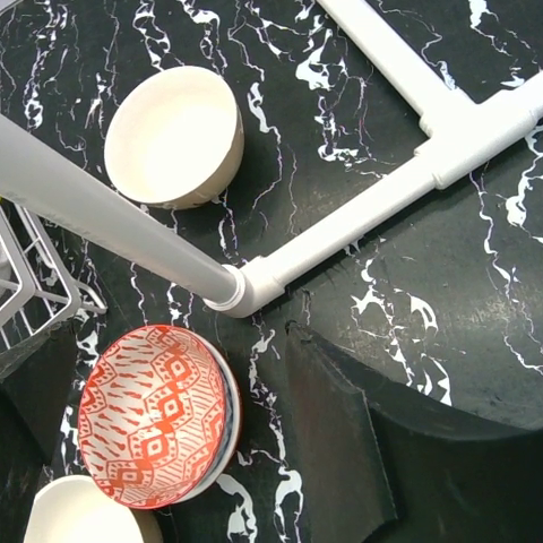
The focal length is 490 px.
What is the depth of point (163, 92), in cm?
40.3
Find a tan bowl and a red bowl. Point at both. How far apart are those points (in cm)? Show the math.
Tan bowl: at (175, 135), depth ~ 41.0 cm
Red bowl: at (153, 398), depth ~ 37.4 cm
Gap in the image plane ~ 21.2 cm
Depth gap = 41.0 - 37.4 = 3.6 cm
Straight-line distance = sqrt(gap in the image plane**2 + depth gap**2) = sqrt(21.2**2 + 3.6**2) = 21.5 cm
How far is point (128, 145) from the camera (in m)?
0.409
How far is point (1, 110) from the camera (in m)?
0.581
